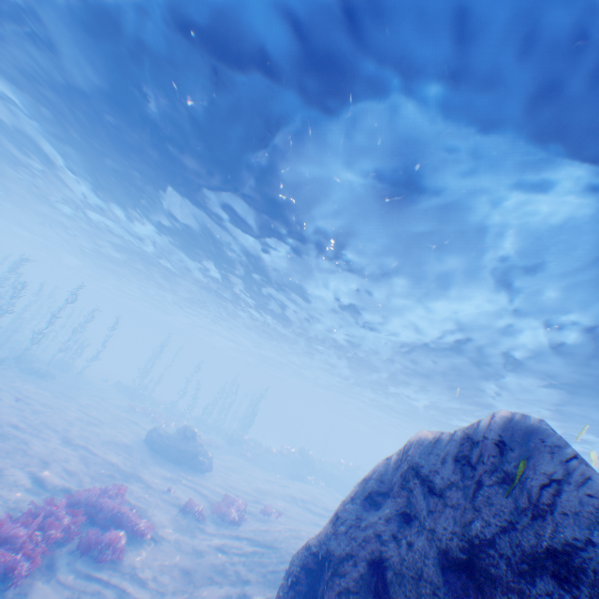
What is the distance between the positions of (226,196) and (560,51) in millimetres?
11206

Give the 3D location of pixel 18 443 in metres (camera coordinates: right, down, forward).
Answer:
(-11.88, 6.07, 12.65)

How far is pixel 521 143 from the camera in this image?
653cm

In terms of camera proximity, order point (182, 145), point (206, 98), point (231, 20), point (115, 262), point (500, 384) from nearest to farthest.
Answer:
1. point (231, 20)
2. point (206, 98)
3. point (182, 145)
4. point (500, 384)
5. point (115, 262)

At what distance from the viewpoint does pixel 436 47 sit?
5.73 m

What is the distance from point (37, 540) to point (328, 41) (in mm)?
14028

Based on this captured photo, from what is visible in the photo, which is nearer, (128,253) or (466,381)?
(466,381)

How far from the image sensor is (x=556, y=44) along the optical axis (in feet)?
16.5

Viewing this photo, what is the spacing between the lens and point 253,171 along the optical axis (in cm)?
1108

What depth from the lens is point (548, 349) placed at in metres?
12.8

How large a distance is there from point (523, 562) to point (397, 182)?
27.5ft

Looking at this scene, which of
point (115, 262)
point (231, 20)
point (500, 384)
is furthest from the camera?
point (115, 262)

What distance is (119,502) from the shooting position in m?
11.6

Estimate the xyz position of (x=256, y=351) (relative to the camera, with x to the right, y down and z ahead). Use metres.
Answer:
(-6.85, 8.36, 48.19)

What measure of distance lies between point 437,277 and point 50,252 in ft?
205

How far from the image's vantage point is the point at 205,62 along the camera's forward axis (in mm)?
8070

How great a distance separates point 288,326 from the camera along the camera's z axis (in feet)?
89.2

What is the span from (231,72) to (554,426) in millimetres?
27173

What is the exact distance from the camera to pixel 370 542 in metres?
4.90

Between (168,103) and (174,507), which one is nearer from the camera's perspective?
(168,103)

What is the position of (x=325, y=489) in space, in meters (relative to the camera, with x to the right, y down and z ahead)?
(2.62, 19.39, 30.48)

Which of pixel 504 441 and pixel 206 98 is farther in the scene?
pixel 206 98

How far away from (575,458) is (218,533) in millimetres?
14116
